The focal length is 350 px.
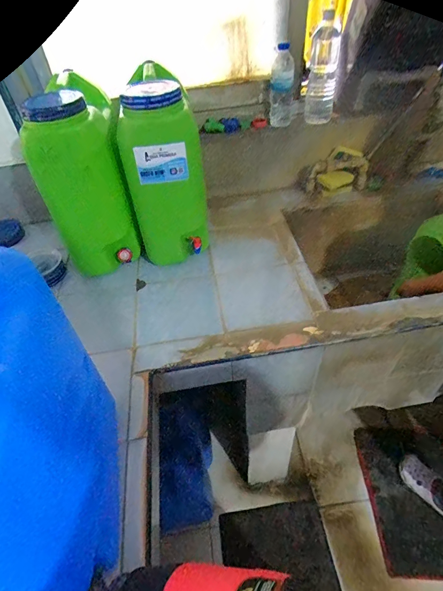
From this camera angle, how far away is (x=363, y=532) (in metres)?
1.230

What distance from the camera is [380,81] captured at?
2.789 ft

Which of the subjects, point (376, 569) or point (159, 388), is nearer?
point (159, 388)

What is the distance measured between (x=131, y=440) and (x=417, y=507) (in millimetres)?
1164

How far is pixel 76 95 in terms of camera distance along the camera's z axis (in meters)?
0.675

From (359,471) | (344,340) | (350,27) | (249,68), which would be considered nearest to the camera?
(344,340)

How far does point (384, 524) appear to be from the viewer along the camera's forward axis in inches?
48.96

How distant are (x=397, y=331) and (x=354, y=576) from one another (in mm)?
924

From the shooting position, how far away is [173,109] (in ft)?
2.313

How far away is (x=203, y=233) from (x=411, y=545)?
1237 mm

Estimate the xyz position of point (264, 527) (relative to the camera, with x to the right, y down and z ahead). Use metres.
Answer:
(0.150, 0.806, 1.231)

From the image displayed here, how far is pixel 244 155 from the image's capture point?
3.547ft

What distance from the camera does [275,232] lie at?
1.065 m

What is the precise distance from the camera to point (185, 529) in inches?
45.03

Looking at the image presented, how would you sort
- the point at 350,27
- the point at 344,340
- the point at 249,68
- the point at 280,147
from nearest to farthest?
the point at 344,340
the point at 350,27
the point at 249,68
the point at 280,147

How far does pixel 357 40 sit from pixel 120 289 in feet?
2.689

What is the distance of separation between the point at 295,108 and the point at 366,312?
64.4 cm

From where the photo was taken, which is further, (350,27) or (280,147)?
(280,147)

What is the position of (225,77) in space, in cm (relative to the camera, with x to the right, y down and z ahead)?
(1.2, -63.2, 102.6)

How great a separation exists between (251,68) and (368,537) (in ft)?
5.043

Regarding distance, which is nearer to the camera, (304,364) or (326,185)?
(304,364)

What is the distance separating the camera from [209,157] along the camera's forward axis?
43.28 inches

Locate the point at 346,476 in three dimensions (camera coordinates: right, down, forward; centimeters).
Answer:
(47.3, 68.5, 133.8)
